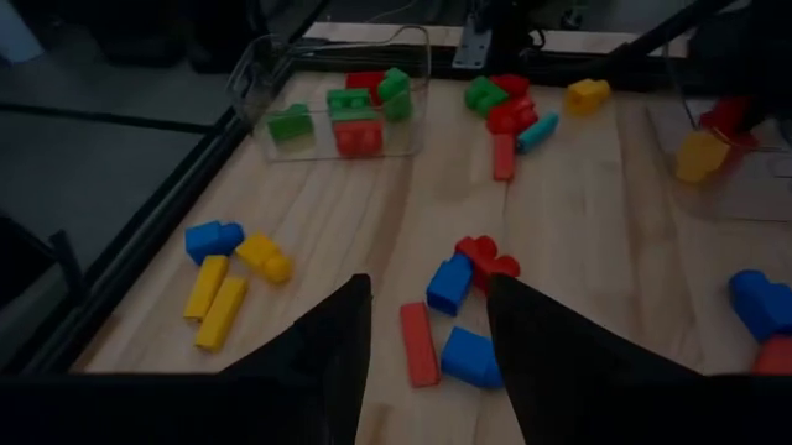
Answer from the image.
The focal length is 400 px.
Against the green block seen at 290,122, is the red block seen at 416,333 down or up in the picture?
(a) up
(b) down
b
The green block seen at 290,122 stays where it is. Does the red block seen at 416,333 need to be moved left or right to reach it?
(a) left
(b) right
a
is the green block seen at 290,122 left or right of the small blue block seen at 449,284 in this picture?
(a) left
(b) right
a
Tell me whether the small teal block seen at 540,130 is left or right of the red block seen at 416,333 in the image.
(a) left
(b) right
b
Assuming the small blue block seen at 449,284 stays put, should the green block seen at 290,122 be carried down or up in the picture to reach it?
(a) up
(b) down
b
